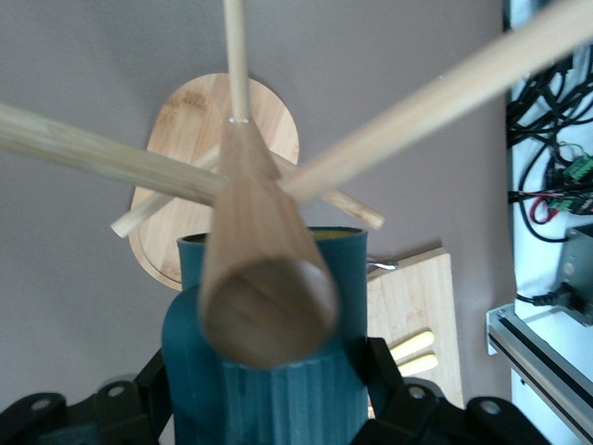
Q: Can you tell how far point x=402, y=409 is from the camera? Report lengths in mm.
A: 101 millimetres.
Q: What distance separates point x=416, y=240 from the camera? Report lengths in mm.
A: 406 millimetres.
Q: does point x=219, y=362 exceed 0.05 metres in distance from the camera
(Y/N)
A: Y.
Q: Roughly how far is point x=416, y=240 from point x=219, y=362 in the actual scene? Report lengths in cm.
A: 34 centimetres.
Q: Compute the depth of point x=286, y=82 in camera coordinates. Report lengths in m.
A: 0.32 metres.
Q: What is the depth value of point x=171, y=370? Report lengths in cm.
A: 11 centimetres.
